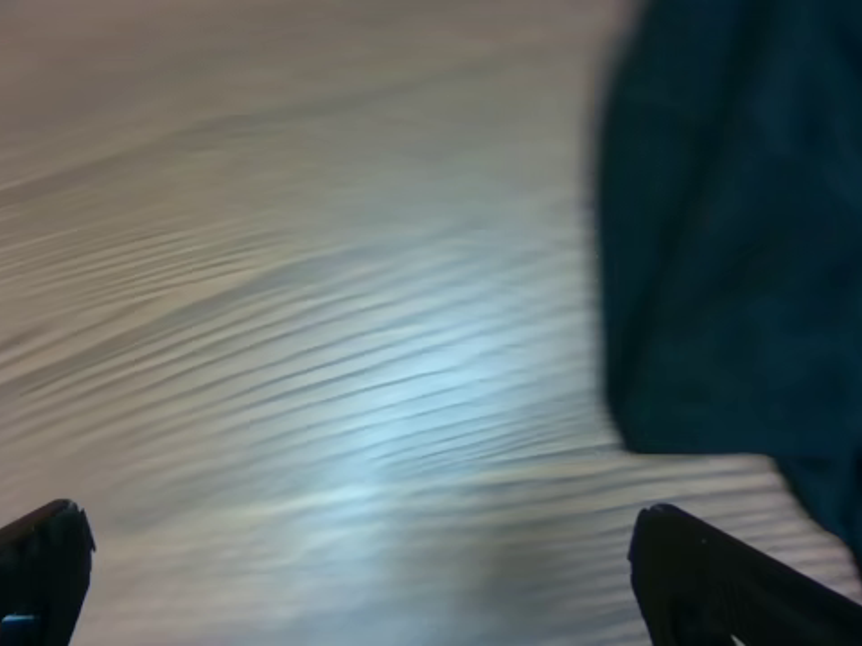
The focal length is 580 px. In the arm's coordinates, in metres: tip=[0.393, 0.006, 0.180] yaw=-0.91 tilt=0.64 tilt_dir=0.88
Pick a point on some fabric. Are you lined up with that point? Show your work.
Fabric: at (769, 169)
Where the gripper would land if it went straight down: (422, 472)
Error right in the picture ≈ 0.157 m
Error up in the picture ≈ 0.133 m
Picture right, in the arm's axes = (cos(yaw), sin(yaw)) = (cos(-0.91), sin(-0.91)) = (0.614, -0.790)
Picture up, in the arm's axes = (-sin(yaw), cos(yaw)) = (0.790, 0.614)
Move = error right × picture right + error up × picture up = 0.157 × (0.614, -0.790) + 0.133 × (0.790, 0.614) = (0.201, -0.042) m
Target = tip + move = (0.393, 0.006) + (0.201, -0.042) = (0.594, -0.036) m
Length of the move = √(0.201² + (-0.042)²) = 0.205 m
Lined up (within 0.02 m)? 0.205 ≥ 0.02, so no
